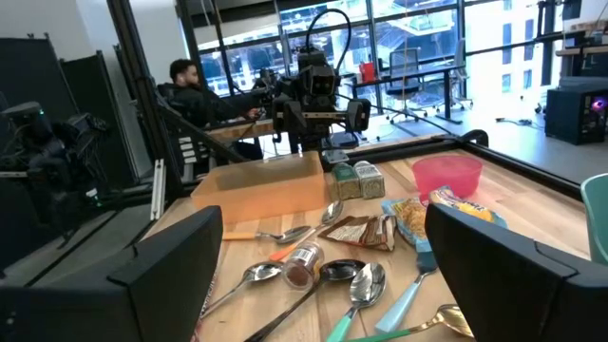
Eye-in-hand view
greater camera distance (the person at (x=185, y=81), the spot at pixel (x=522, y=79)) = The spot at pixel (x=522, y=79)
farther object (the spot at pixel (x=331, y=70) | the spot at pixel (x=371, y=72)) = The spot at pixel (x=371, y=72)
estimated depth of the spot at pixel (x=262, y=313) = 0.345 metres
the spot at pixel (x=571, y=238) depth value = 0.377 metres
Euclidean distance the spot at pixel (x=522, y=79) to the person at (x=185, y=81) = 4.585 metres
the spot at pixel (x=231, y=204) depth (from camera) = 0.580 metres
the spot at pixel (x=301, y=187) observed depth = 0.576 metres
